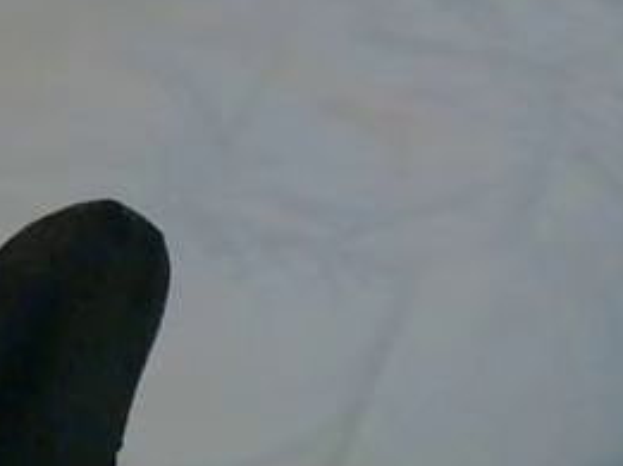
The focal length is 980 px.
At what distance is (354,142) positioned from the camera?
1.206 ft

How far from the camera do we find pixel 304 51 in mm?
406

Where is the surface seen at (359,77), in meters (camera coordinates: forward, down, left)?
(0.390, -0.062, -0.020)

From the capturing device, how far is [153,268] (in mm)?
100

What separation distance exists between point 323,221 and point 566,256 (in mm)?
85

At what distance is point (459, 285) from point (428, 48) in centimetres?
11.8

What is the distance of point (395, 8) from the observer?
1.360ft

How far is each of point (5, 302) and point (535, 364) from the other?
245 mm

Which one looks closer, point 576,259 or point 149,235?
point 149,235

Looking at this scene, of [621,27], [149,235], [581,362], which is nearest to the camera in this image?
[149,235]

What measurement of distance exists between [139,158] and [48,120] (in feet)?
0.169

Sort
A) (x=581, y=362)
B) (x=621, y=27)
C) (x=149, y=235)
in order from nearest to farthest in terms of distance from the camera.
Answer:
(x=149, y=235) < (x=581, y=362) < (x=621, y=27)

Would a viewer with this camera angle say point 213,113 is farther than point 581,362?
Yes

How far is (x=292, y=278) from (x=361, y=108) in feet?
0.272

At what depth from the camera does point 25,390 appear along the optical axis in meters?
0.071

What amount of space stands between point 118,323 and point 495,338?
0.232 metres

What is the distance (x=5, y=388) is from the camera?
70mm

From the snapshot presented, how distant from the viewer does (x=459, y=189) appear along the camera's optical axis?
343 mm

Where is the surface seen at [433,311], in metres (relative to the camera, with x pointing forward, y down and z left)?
(0.316, 0.026, -0.040)

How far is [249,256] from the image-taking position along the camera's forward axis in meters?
0.341

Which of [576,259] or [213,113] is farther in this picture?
[213,113]

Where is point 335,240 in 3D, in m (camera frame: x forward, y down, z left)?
(0.339, 0.003, -0.009)

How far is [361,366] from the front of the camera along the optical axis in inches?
12.14
